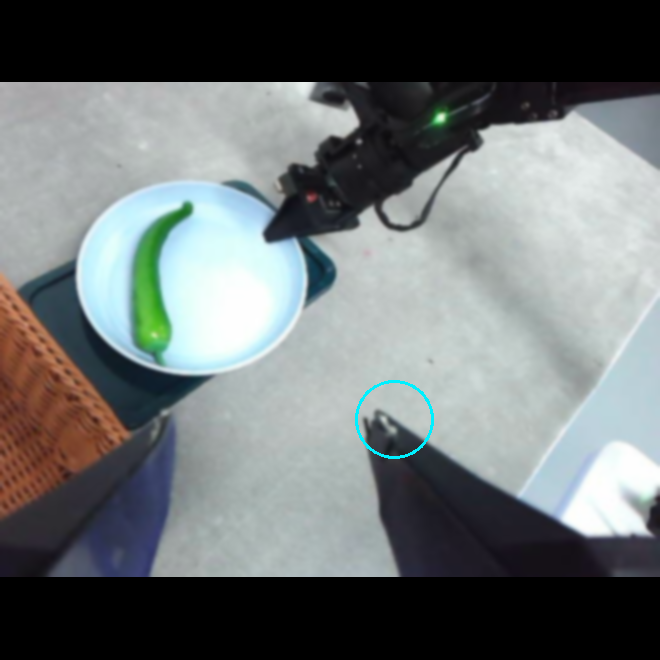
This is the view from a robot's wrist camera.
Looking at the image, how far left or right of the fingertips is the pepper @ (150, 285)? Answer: Should be 10.6cm to the left.
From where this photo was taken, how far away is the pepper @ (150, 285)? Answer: That's 47.4cm.
